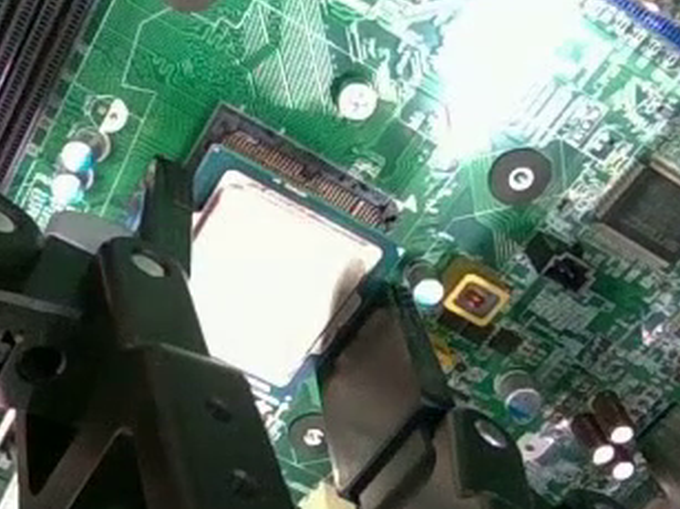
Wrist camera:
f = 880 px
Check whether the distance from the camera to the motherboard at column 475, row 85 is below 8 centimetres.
No

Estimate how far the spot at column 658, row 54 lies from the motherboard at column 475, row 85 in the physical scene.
3.4 centimetres

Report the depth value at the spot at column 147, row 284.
10.5 centimetres

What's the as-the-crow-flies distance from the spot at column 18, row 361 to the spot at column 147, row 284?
1.9 centimetres

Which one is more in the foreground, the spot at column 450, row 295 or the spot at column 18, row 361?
The spot at column 18, row 361

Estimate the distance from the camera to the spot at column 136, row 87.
16.5 centimetres

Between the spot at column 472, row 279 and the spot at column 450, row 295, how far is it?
0.5 centimetres

